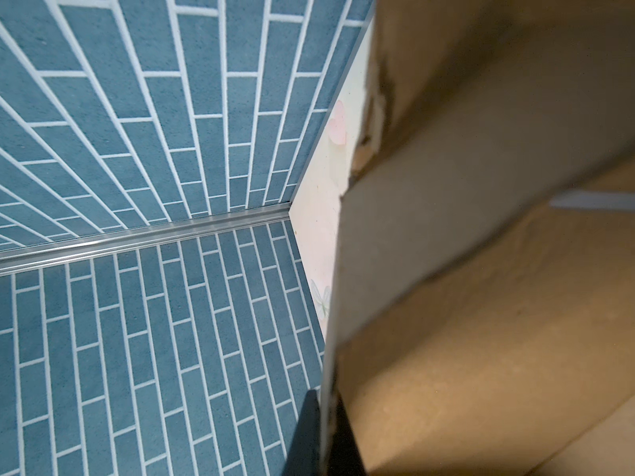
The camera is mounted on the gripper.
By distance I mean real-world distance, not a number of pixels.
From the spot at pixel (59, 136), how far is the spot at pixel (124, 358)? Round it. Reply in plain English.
Approximately 40 centimetres.
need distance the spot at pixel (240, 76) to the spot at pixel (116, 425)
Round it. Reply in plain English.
About 59 centimetres apart.
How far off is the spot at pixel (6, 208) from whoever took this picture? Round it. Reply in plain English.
Looks like 40 centimetres.
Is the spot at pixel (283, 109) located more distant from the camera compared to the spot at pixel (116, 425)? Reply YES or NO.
NO
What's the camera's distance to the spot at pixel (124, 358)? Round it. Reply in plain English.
The camera is 52 centimetres from the spot at pixel (124, 358).
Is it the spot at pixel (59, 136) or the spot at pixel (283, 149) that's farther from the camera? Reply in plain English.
The spot at pixel (283, 149) lies farther out.
